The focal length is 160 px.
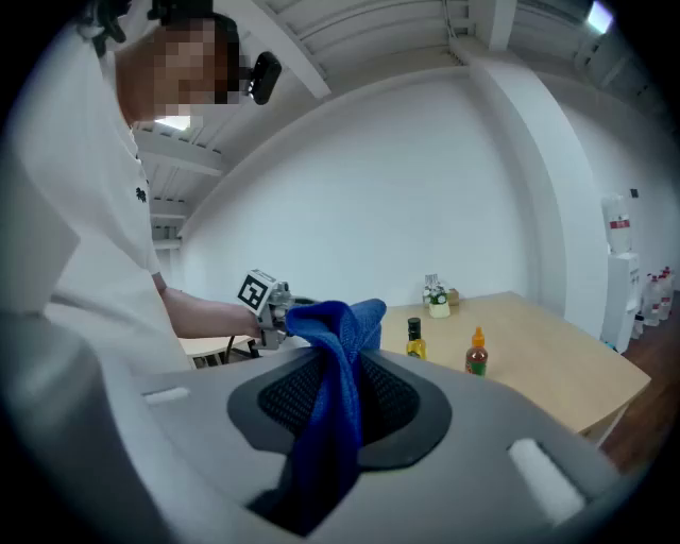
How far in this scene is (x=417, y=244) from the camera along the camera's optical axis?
1.033 metres

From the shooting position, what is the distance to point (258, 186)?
1.573 meters

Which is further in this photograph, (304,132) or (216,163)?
(216,163)

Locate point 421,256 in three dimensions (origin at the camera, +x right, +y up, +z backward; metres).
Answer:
(0.541, 0.087, -1.030)

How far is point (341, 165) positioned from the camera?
1179mm

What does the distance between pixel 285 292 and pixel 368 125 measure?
1.464m

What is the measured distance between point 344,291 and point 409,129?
137.9 cm

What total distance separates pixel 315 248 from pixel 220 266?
1.691 metres

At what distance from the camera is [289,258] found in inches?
58.12

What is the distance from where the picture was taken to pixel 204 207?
7.097 feet

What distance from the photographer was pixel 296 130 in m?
1.309

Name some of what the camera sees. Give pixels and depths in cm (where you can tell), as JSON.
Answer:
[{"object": "blue cloth", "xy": [347, 324]}, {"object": "yellow bottle", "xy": [414, 340]}, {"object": "red bottle", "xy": [478, 355], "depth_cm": 28.9}, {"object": "small flower pot", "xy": [439, 307], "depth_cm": 76.1}, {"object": "light wooden table", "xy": [553, 372]}]

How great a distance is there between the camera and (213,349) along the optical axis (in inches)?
32.08

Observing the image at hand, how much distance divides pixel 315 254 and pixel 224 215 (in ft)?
5.340

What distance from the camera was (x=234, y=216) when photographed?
179.1cm

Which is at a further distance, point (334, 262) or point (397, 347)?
point (334, 262)

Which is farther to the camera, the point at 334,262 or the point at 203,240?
the point at 203,240

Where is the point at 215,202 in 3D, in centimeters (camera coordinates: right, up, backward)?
(-195.6, 103.4, -199.0)
